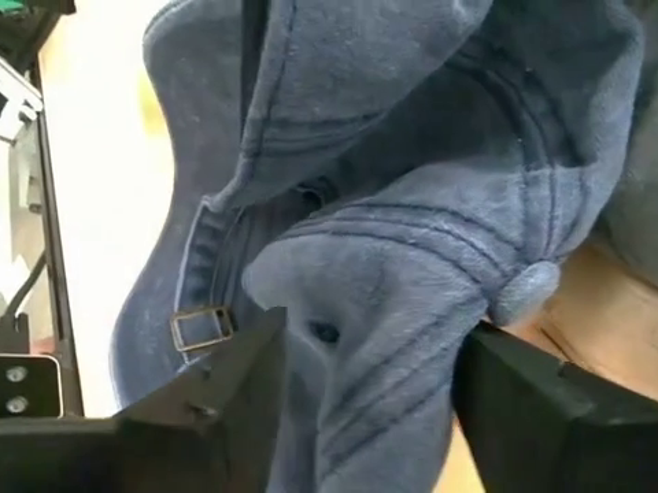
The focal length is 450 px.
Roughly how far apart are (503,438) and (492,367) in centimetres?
1.2

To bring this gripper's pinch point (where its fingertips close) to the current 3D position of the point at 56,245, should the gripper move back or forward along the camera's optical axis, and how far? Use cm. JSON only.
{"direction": "forward", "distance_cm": 23.0}

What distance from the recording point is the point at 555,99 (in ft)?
0.303

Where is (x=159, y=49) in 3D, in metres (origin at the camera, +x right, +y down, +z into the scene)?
(-0.042, -0.049, 0.109)

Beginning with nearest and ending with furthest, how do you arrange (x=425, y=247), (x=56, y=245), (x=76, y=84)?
(x=425, y=247) < (x=56, y=245) < (x=76, y=84)

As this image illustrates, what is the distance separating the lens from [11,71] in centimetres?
45.6

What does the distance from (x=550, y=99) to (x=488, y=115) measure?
0.012 metres

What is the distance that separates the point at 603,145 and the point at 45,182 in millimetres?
432

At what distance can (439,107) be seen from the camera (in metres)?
0.103

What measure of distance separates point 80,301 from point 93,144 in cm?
13.5

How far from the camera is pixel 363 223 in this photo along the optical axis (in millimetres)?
93

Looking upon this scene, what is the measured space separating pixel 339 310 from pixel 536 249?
41 mm

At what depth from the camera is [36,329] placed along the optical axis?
27.1 cm

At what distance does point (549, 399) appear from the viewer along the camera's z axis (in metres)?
0.064

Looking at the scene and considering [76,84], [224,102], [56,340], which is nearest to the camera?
[224,102]

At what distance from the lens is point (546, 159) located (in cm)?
9.1

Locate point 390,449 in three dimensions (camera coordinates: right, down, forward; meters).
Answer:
(0.011, 0.038, 0.082)

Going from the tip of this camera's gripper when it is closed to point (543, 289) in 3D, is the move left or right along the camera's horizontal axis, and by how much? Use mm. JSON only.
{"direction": "right", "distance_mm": 32}

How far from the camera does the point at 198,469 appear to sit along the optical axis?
1.95 inches

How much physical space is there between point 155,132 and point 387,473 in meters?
0.272

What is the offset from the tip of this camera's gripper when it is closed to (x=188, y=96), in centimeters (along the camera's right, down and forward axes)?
(-4.8, -5.9, 1.0)

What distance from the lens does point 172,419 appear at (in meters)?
0.055

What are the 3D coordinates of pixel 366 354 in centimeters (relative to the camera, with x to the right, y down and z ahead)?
(0.7, 2.0, 8.4)

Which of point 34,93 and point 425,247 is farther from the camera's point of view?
point 34,93

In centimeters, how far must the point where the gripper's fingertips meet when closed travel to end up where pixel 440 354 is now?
2.9

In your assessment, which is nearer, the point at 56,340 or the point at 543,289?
the point at 543,289

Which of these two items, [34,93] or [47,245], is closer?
[47,245]
